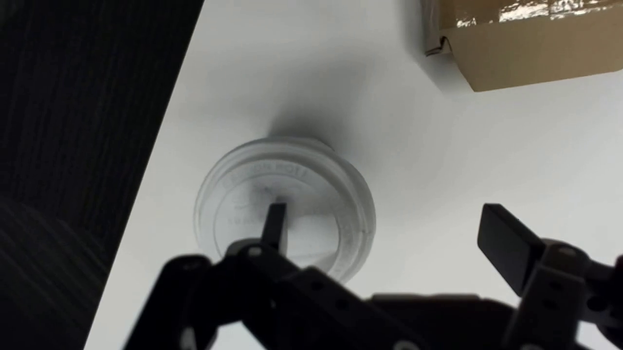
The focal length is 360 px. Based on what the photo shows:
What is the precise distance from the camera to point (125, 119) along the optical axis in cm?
104.7

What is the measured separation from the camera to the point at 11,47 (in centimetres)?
102.6

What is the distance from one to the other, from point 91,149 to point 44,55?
291 mm

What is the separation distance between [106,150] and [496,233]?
3.825 ft

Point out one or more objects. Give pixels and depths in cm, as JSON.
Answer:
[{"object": "lid", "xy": [317, 209], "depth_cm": 16.7}]

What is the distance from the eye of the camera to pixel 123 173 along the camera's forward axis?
42.82 inches

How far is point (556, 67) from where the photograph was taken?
22.4cm

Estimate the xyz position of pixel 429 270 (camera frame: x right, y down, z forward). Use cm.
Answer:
(10.2, 8.3, 31.4)

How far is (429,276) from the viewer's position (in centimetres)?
31.6

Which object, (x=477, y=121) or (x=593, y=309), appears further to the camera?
(x=477, y=121)

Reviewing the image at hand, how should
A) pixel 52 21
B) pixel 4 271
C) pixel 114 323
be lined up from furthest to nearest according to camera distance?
pixel 4 271 → pixel 52 21 → pixel 114 323

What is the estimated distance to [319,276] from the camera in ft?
0.31

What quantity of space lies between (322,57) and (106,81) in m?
0.98

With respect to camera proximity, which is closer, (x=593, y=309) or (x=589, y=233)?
(x=593, y=309)

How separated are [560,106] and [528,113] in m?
0.02

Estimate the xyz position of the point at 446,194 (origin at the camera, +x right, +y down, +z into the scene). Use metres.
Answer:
(0.110, 0.015, 0.295)

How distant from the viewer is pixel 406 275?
1.038 feet

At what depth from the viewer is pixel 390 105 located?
27.9 centimetres
